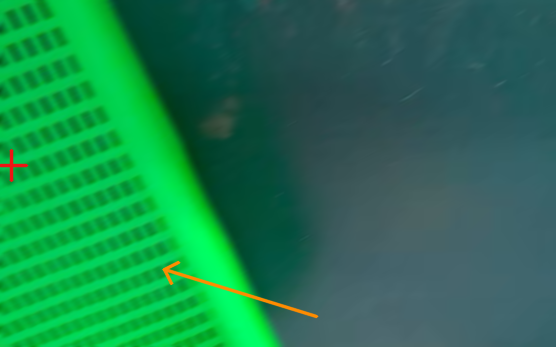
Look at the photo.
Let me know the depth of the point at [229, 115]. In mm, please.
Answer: In this image, the depth of the point at [229, 115] is roughly 255 mm.
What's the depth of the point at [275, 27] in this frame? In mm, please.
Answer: The camera sees the point at [275, 27] at a depth of 239 mm.
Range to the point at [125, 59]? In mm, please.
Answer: The depth of the point at [125, 59] is 155 mm.
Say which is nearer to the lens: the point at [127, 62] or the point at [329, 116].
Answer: Of the two, the point at [127, 62] and the point at [329, 116], the one nearest the camera is the point at [127, 62].
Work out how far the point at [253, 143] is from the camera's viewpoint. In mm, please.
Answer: In this image, the depth of the point at [253, 143] is roughly 259 mm.
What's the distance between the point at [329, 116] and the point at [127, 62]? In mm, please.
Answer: The estimated distance from the point at [127, 62] to the point at [329, 116] is 118 mm.
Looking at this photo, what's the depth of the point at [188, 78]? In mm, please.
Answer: The estimated depth of the point at [188, 78] from the camera is 250 mm.
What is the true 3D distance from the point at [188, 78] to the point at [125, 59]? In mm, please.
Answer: As the crow flies, the point at [188, 78] to the point at [125, 59] is 96 mm.
